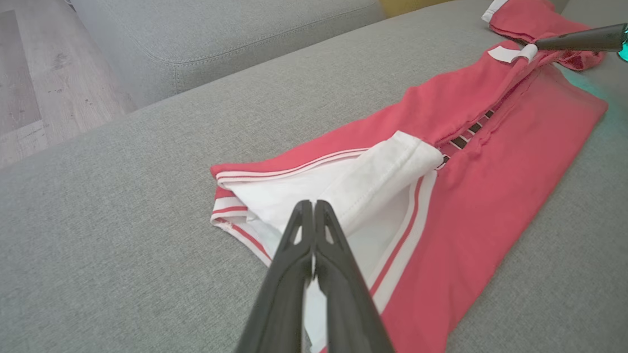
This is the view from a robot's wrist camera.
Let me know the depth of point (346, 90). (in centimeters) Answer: 30.8 centimeters
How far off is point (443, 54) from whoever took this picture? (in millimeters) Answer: 368 millimeters
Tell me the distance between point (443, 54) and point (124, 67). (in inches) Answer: 23.1 inches
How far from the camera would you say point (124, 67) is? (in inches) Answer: 21.7 inches
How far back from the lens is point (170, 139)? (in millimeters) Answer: 263 millimeters
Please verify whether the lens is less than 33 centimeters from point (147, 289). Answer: yes
